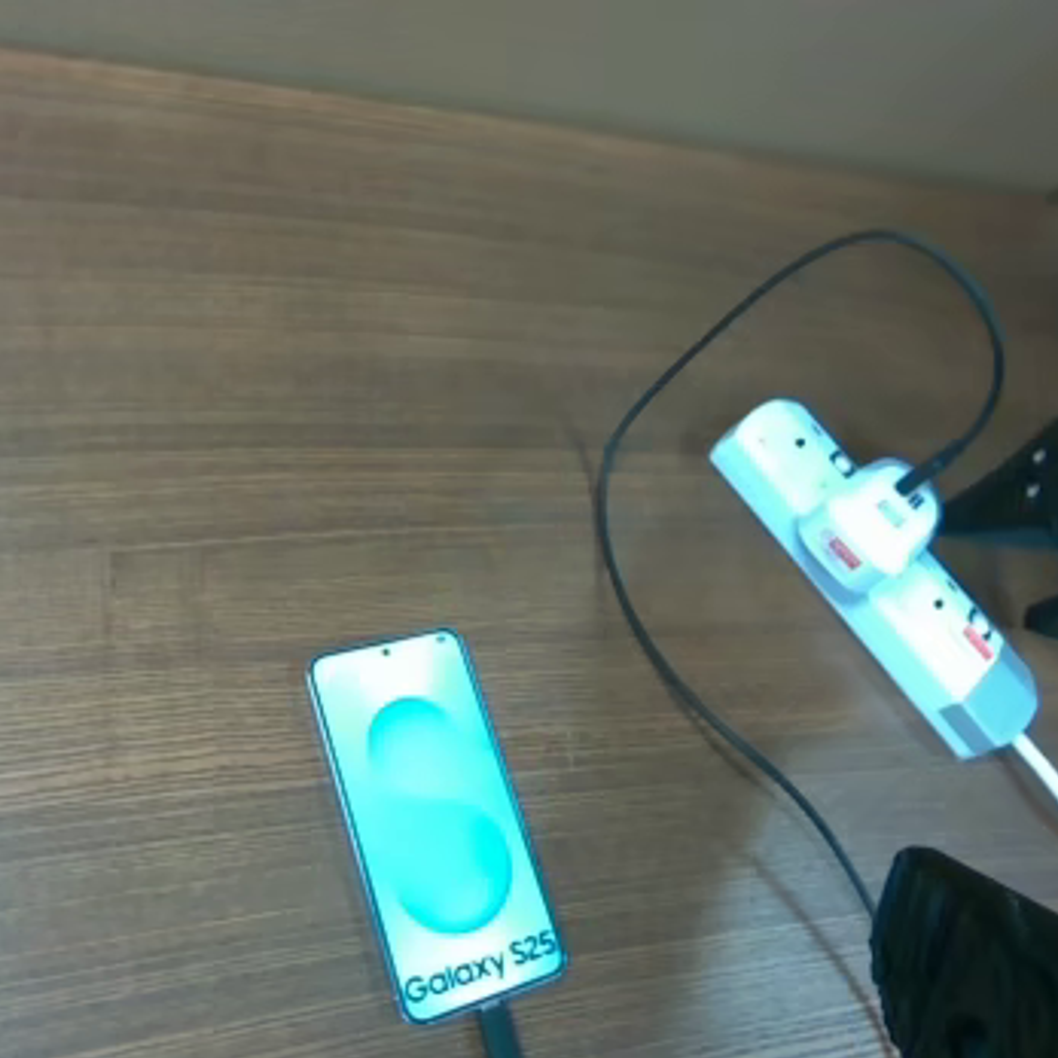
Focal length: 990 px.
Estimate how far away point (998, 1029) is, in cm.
7.8
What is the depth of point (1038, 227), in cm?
73.3
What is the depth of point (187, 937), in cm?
35.7
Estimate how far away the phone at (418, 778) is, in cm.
38.5
